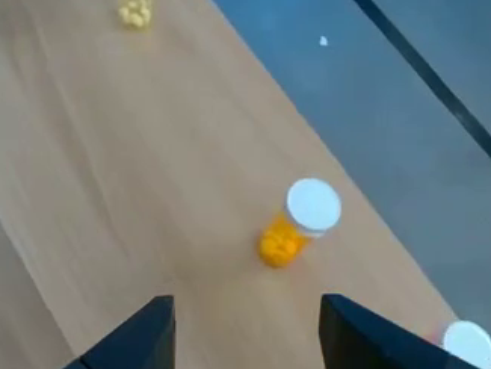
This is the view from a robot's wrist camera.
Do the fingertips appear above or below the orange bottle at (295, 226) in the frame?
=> Below
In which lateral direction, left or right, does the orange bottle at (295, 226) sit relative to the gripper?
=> Right
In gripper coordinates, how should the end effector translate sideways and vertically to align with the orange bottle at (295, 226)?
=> 1.1 in to the right and 0.9 in down
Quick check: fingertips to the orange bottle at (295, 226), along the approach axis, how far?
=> About 4.6 in
